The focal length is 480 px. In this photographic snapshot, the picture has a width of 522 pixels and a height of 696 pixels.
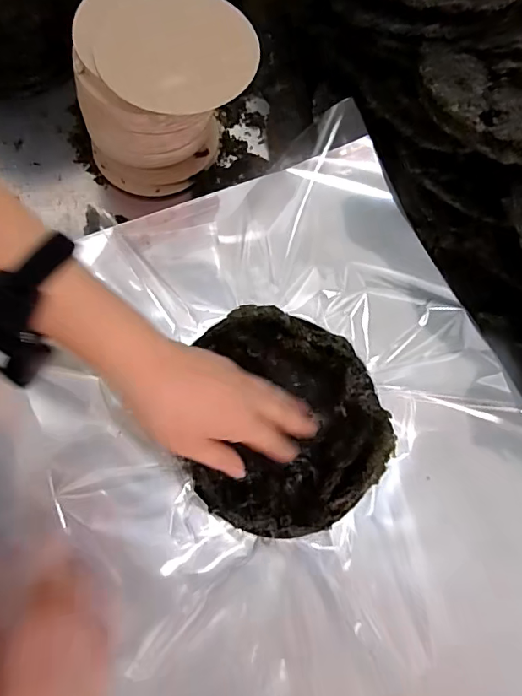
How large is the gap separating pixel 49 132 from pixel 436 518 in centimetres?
55.8

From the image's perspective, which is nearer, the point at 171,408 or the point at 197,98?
the point at 171,408

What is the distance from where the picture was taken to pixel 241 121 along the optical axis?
21.75 inches

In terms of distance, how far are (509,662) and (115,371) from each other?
36.8 cm

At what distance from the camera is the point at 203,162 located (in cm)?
51.1

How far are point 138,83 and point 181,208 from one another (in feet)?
0.526

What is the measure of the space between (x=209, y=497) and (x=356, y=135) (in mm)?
388

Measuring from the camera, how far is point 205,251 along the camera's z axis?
0.478 m

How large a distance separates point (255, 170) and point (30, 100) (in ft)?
0.954

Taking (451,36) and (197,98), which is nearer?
(197,98)

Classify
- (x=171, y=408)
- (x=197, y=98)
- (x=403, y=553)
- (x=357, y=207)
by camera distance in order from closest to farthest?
(x=171, y=408)
(x=197, y=98)
(x=403, y=553)
(x=357, y=207)

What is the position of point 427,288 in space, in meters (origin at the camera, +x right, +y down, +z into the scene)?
(0.140, -0.060, 0.437)

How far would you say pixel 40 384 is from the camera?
389mm

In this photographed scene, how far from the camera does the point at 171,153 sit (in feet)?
1.481

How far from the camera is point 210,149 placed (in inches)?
20.48

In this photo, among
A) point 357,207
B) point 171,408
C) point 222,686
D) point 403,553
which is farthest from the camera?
point 357,207

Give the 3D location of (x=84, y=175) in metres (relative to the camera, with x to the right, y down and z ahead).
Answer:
(-0.204, -0.200, 0.495)

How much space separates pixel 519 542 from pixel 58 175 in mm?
562

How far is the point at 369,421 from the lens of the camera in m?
0.407

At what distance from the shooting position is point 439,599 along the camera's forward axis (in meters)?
0.440

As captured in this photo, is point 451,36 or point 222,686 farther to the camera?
point 451,36

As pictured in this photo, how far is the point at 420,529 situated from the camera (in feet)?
1.513

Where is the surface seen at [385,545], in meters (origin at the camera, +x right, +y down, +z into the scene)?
(0.095, 0.151, 0.450)
